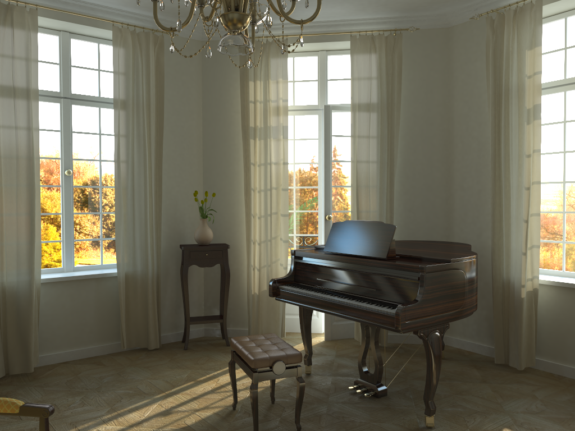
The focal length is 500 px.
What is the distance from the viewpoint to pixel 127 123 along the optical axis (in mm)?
5166

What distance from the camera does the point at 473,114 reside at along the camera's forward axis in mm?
5221

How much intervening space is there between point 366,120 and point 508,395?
3.01 m

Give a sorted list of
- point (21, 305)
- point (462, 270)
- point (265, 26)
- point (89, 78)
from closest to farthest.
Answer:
point (265, 26), point (462, 270), point (21, 305), point (89, 78)

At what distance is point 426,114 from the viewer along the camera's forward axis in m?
5.49

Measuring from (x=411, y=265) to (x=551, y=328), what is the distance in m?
2.09

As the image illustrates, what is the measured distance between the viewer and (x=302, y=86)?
236 inches

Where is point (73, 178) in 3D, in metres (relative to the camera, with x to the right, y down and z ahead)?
(-2.29, -0.39, 5.33)

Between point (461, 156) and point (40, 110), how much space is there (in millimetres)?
4441

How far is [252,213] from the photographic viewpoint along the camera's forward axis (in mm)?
5631

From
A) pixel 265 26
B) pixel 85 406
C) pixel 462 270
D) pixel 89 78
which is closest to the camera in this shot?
pixel 265 26

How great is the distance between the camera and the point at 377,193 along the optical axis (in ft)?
17.9

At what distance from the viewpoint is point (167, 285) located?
5.65 m

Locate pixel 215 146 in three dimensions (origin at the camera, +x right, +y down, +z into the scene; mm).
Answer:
(-842, -816, 5857)

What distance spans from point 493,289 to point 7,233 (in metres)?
4.60

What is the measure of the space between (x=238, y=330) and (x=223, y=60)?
317 cm

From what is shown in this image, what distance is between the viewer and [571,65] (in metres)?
4.73

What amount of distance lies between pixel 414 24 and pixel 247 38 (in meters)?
4.22

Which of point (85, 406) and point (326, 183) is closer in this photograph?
point (85, 406)

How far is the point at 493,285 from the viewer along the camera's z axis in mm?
4809

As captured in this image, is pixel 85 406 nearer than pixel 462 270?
No

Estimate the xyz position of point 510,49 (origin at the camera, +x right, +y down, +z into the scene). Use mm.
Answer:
(2111, -1574, 4709)

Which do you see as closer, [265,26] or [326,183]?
[265,26]
